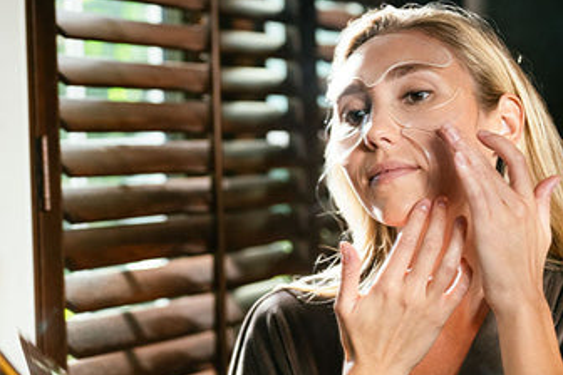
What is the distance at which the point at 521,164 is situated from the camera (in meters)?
0.54

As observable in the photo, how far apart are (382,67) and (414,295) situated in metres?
0.13

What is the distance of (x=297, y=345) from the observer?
0.59 meters

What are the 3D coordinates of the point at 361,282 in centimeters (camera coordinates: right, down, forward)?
(5, 6, 58)

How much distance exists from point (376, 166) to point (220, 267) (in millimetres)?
120

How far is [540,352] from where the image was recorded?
0.53 metres

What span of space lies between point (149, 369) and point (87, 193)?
121 millimetres

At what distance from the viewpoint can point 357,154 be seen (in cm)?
57

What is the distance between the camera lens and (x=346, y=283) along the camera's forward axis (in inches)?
22.8

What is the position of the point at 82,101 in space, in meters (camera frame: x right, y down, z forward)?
(-0.13, -0.06, 0.63)

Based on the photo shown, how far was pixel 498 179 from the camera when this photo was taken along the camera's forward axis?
21.3 inches

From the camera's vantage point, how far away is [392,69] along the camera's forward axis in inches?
21.8

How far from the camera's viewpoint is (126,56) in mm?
625

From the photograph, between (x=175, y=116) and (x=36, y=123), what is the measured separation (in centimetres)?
9

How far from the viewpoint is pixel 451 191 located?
1.81 feet

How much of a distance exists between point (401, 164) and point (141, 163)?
0.17m

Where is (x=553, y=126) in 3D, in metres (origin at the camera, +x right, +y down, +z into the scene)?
(0.14, -0.03, 0.53)

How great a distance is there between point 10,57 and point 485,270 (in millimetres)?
331
